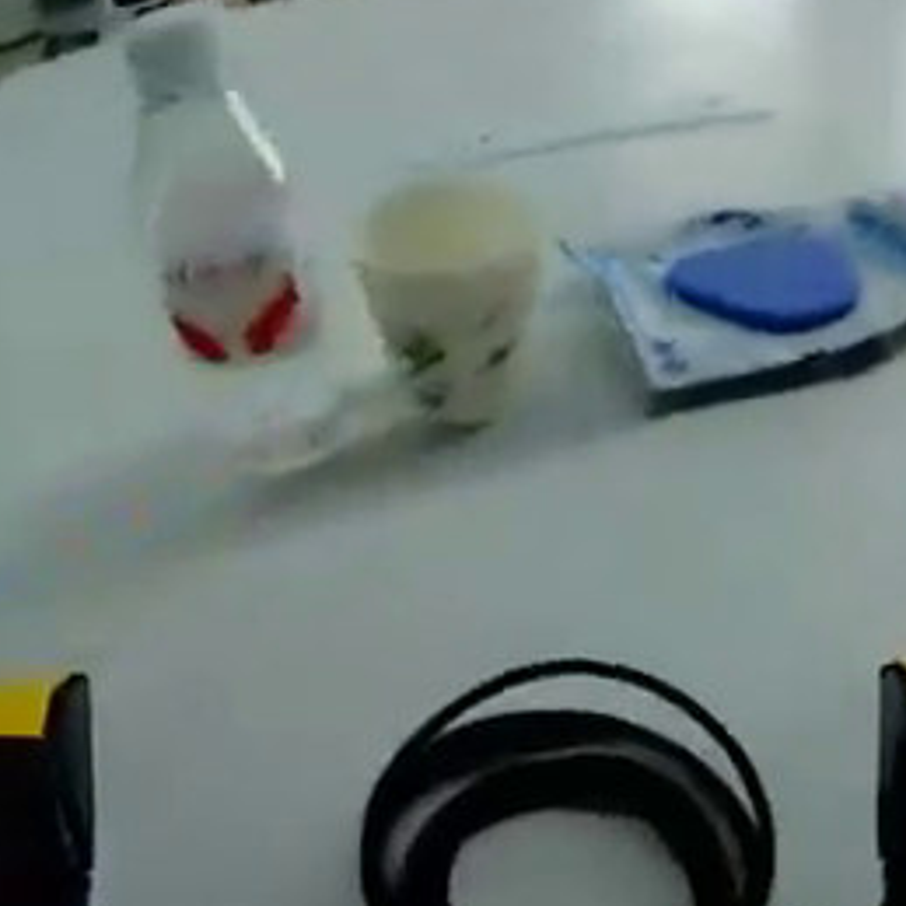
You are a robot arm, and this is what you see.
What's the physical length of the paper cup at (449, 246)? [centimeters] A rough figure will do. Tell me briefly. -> In real life, the paper cup at (449, 246) is about 10 cm long.
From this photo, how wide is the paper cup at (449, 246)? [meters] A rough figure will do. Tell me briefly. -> Side to side, the width of the paper cup at (449, 246) is about 0.06 m.
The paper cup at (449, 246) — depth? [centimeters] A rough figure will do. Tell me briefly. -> Measured from the camera, the paper cup at (449, 246) is 26 cm away.
